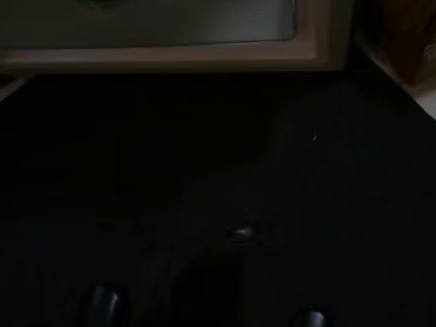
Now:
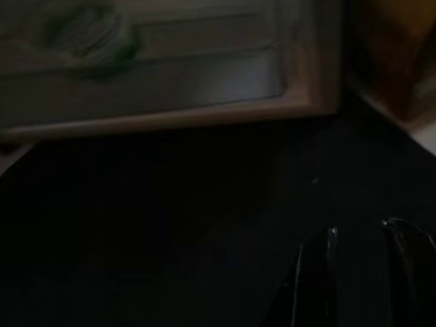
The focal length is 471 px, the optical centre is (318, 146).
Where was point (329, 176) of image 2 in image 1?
[329, 134]
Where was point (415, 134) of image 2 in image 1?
[419, 98]
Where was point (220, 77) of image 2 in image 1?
[230, 14]
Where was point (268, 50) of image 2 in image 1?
out of view
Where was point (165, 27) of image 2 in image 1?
out of view
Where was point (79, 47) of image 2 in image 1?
out of view
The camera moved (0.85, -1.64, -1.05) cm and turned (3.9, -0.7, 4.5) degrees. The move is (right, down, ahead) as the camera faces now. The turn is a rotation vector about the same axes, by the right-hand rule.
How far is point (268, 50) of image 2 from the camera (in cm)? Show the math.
Same point in image 1: out of view, so can't triangulate
Depth by eye ≈ 36.7 cm
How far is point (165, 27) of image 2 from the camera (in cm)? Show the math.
Same point in image 1: out of view, so can't triangulate
Depth by eye ≈ 41.1 cm
